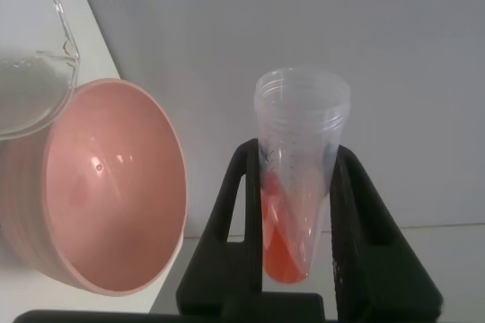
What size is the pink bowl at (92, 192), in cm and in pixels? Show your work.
Real size ≈ 14.1 cm
Opposite edges: (22, 257), (176, 137)
Size in pixels = √((176 - 22)² + (257 - 137)²) = 195 px
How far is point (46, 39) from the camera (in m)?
0.229
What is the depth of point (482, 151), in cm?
32.7
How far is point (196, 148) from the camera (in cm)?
35.2
